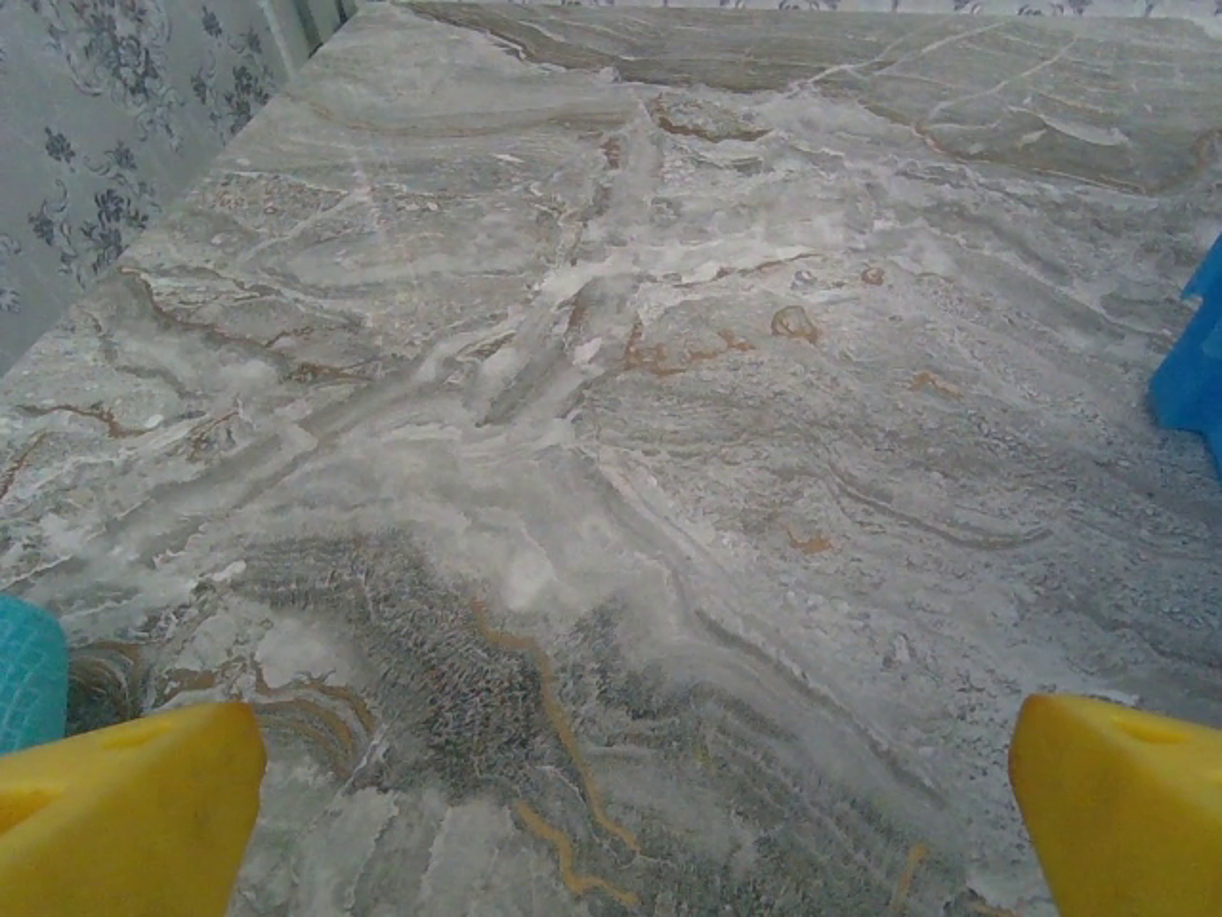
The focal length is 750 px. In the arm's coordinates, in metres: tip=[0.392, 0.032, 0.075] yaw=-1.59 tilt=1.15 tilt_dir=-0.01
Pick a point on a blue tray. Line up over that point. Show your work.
Blue tray: at (31, 635)
Spot straight below the gripper: (642, 855)
Error right in the picture ≈ -0.115 m
Error up in the picture ≈ 0.032 m
Picture right, in the arm's axes = (cos(yaw), sin(yaw)) = (cos(-1.59), sin(-1.59)) = (-0.019, -1.000)
Picture up, in the arm's axes = (-sin(yaw), cos(yaw)) = (1.000, -0.019)
Move = error right × picture right + error up × picture up = -0.115 × (-0.019, -1.000) + 0.032 × (1.000, -0.019) = (0.034, 0.114) m
New position = tip + move = (0.392, 0.032) + (0.034, 0.114) = (0.426, 0.146) m
Distance to move = √(0.034² + 0.114²) = 0.119 m
Already lined up (within 0.02 m)? 0.119 ≥ 0.02, so no
